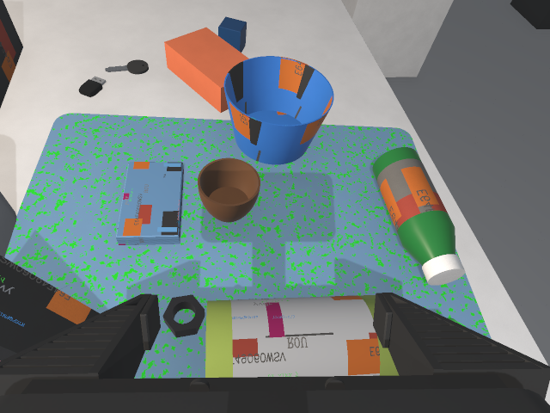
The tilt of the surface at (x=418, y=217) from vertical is 52°.
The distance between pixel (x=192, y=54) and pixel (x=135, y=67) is 7.7cm.
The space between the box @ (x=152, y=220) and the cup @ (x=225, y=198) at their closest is 1.8cm.
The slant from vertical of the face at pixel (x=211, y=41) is 90°.
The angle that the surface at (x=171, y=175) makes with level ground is 0°.
